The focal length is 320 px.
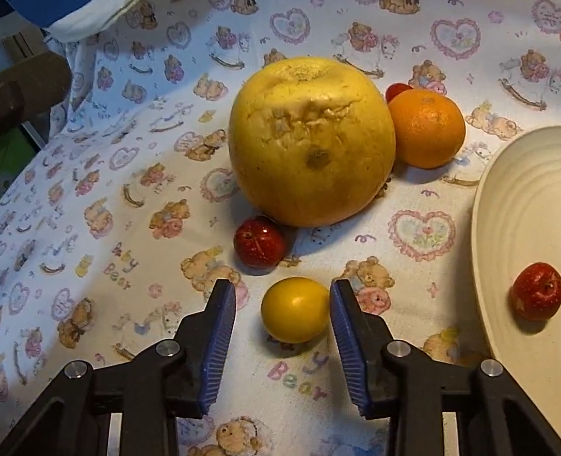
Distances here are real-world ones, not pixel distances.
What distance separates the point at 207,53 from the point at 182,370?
29.9 cm

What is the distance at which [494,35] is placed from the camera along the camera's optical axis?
0.145 m

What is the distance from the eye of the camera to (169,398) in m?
0.063

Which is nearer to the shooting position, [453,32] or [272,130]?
[272,130]

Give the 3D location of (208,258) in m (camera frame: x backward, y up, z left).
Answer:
(-0.178, -0.018, 0.041)

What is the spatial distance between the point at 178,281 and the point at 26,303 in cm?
15.9

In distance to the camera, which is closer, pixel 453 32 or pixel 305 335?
pixel 305 335

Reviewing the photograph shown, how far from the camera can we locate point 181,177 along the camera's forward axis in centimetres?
22.9

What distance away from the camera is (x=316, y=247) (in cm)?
16.5

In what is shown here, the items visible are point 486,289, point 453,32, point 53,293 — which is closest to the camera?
point 486,289

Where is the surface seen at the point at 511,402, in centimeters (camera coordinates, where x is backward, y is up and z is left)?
(-5.2, -4.3, -5.5)

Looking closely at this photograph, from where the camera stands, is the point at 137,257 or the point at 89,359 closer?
the point at 89,359

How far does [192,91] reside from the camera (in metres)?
0.306

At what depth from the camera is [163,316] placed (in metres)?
0.163

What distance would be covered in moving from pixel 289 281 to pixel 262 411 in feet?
0.198

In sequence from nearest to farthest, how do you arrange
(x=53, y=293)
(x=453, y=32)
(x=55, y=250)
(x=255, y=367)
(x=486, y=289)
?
(x=486, y=289) < (x=255, y=367) < (x=453, y=32) < (x=53, y=293) < (x=55, y=250)

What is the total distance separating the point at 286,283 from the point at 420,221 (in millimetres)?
81

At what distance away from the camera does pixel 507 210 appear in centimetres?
13.3

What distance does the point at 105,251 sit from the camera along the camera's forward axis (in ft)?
0.672

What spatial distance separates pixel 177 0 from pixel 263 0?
100 millimetres

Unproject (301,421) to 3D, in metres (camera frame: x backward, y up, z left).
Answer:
(-0.117, -0.083, -0.009)

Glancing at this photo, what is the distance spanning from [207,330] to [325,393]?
0.218ft

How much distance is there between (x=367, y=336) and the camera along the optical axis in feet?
0.275
